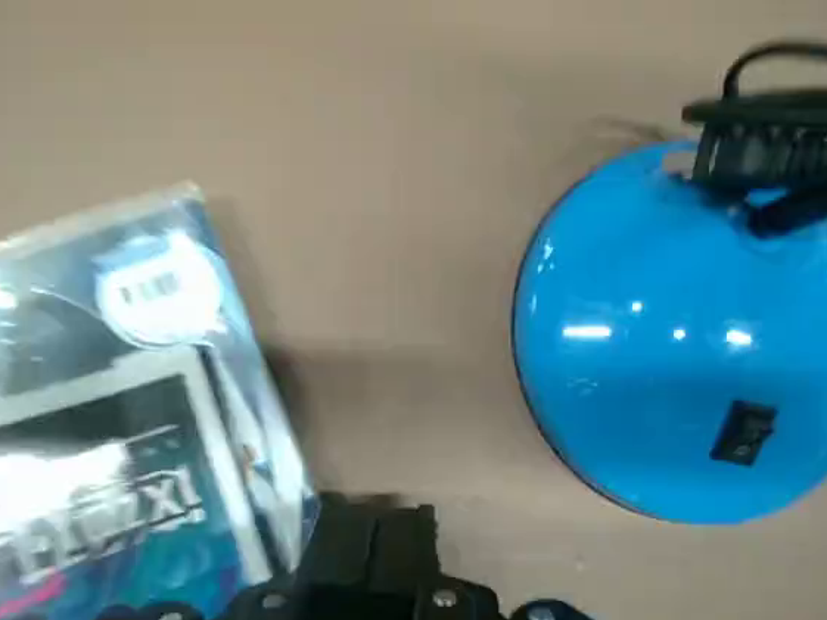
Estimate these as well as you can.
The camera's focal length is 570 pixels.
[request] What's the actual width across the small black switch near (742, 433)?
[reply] 0.015 meters
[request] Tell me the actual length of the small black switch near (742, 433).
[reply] 0.021 meters
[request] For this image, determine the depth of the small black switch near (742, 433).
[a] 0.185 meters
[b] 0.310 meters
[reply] [a] 0.185 meters
